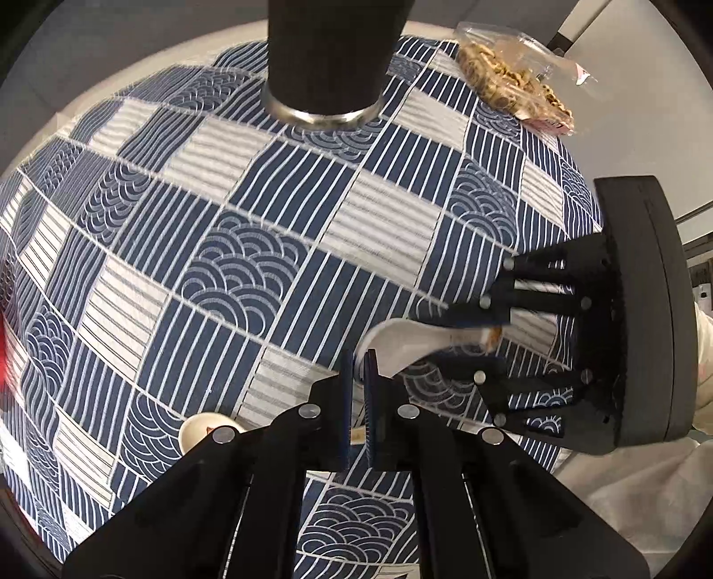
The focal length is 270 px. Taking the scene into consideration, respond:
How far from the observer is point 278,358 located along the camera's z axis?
0.164 m

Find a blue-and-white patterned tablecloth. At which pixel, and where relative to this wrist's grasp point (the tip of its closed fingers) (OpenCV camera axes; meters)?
(222,267), offset (-0.088, -0.050, 0.038)

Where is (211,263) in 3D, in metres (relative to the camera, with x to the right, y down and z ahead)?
(-0.097, -0.018, 0.167)

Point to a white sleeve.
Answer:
(703, 356)

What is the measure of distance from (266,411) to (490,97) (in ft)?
1.303

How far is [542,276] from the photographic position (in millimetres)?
132

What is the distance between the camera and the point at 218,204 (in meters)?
0.175

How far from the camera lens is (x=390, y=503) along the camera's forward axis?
0.155 meters

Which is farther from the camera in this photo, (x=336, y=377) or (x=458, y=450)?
(x=336, y=377)

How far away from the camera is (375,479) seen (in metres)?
0.158

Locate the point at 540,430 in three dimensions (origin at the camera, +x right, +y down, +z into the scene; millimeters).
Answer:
(98, 74, 106)

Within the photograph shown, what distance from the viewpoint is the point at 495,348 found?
192mm

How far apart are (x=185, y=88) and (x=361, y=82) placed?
0.194m

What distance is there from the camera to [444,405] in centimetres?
17.8

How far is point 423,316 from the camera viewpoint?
18.8 cm

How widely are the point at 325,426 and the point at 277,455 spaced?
0.021 m

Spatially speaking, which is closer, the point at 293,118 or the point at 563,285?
the point at 563,285

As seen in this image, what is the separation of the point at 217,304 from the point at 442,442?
15.3 centimetres

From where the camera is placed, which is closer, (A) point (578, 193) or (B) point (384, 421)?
(B) point (384, 421)

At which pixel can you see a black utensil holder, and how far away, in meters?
(325, 67), 0.146 meters
